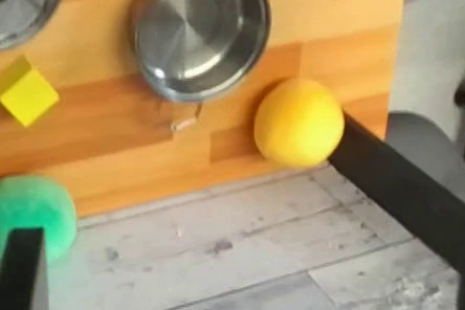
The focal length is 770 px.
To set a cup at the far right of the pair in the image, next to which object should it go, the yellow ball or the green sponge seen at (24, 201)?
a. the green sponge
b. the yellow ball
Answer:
b
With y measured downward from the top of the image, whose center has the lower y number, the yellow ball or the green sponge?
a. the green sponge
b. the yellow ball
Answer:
b
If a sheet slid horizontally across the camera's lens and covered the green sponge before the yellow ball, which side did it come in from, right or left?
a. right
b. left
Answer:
b
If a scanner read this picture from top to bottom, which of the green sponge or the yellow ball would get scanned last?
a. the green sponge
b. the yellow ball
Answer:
a
